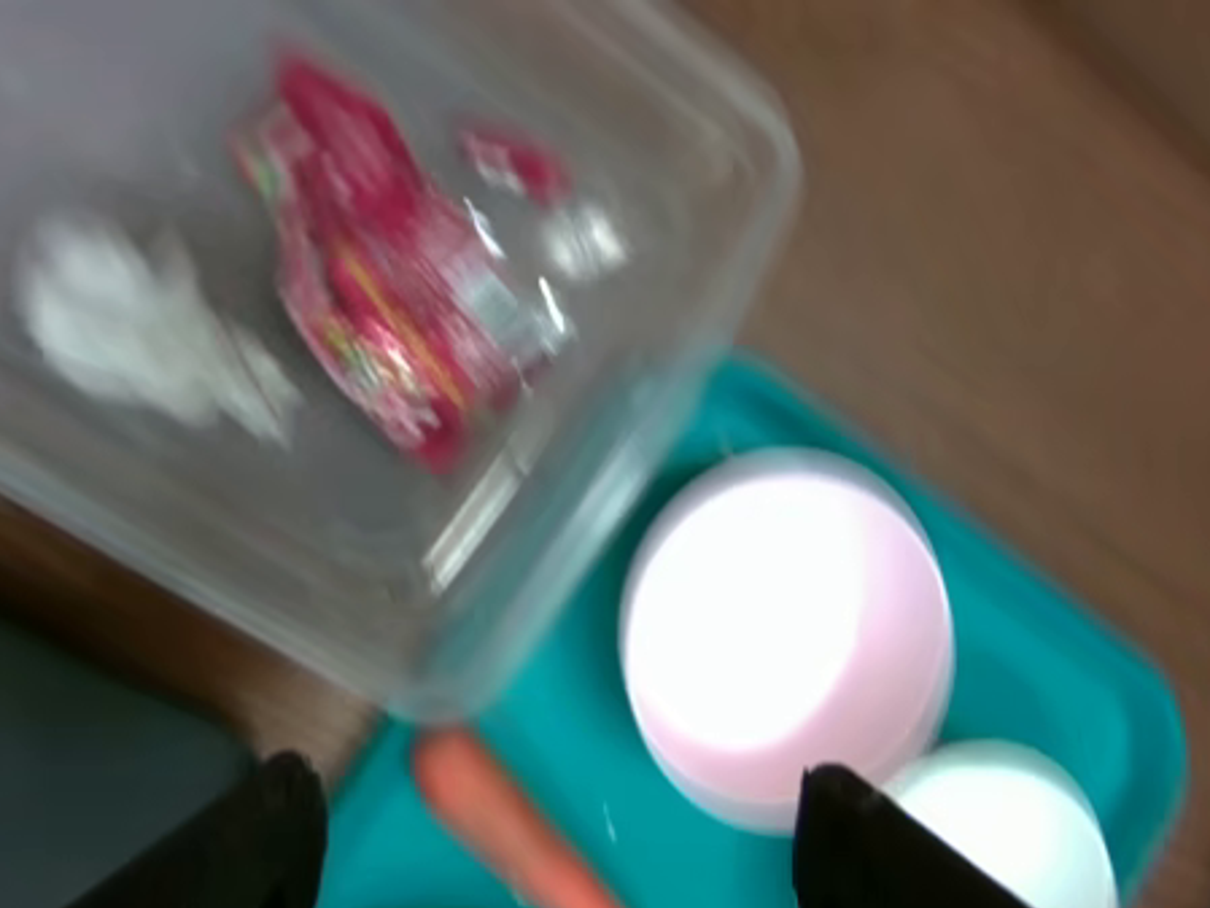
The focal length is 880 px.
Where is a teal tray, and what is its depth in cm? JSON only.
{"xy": [1060, 691], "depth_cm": 37.4}
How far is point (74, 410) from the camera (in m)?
0.287
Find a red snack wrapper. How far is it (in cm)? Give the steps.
Position in the image: (427, 335)
Edges: (260, 120), (488, 407)
Size in the image = sqrt((488 - 260)**2 + (407 - 120)**2) = 367 px
True size ~ 12.0 cm
Depth = focal length * true size / size in the image = 880 * 12.0 / 367 = 28.8 cm
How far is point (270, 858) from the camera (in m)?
0.079
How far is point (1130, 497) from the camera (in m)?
0.385
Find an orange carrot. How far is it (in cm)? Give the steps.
Position in the image: (472, 796)
Edges: (505, 880), (559, 835)
Size in the image = sqrt((559 - 505)**2 + (880 - 835)**2) = 70 px
True size ~ 2.3 cm
Depth = focal length * true size / size in the image = 880 * 2.3 / 70 = 28.9 cm
